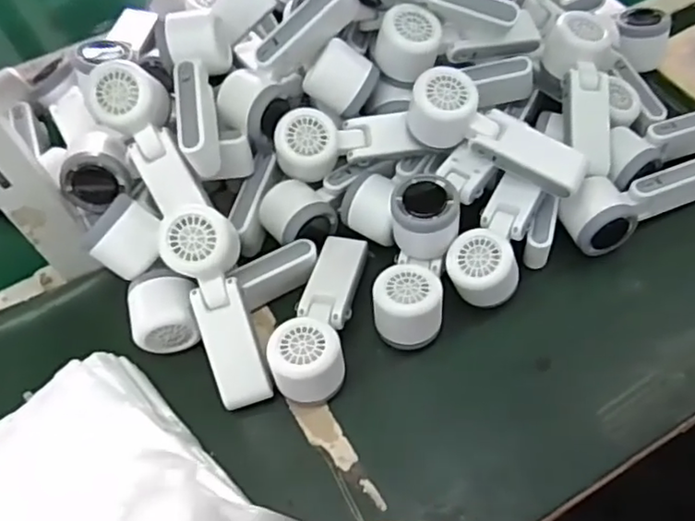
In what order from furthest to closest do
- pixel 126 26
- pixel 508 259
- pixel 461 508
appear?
pixel 126 26 > pixel 508 259 > pixel 461 508

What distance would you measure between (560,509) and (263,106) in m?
0.429

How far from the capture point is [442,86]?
1.778 ft

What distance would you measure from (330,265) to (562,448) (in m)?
0.254

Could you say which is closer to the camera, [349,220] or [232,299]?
[232,299]

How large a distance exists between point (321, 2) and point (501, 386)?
14.45 inches

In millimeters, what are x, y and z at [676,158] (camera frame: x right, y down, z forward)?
(330, -101, 600)

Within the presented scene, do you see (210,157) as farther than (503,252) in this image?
Yes

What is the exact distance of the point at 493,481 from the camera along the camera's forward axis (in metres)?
0.467

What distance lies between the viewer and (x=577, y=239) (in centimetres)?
55.9

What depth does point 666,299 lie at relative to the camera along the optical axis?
1.768ft

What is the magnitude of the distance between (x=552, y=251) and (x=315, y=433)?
271 mm

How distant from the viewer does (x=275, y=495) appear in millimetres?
483

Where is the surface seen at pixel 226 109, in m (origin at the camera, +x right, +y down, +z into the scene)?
(-0.108, -0.138, 0.604)

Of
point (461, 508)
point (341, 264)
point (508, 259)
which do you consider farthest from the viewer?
point (341, 264)

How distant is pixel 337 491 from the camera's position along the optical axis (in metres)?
0.473

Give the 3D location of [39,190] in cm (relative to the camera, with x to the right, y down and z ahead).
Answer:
(-25.1, -5.5, 54.9)

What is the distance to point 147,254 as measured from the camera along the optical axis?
0.550 meters

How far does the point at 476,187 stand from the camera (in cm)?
55.0

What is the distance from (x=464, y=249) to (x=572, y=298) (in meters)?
0.113

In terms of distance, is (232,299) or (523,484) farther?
(232,299)

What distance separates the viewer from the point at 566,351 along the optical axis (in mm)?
521

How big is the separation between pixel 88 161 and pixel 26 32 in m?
0.661
